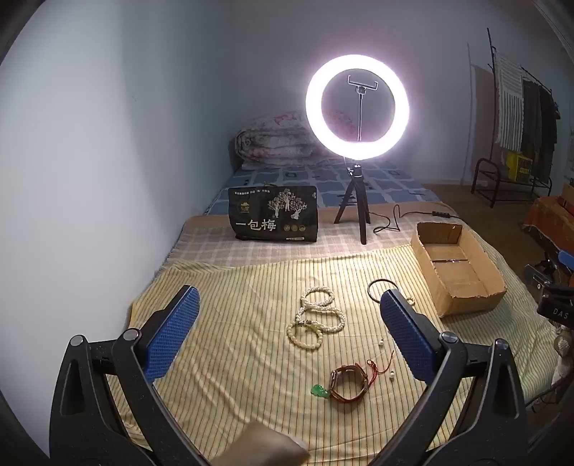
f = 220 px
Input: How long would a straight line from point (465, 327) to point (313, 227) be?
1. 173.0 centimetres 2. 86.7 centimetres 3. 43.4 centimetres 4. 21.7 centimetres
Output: 3.
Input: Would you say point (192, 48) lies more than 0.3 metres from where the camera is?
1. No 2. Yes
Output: 2.
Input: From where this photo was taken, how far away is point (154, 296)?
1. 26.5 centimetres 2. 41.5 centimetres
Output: 2.
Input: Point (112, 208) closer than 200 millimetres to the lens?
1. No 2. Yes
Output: 1.
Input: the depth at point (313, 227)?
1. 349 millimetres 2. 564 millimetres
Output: 2.
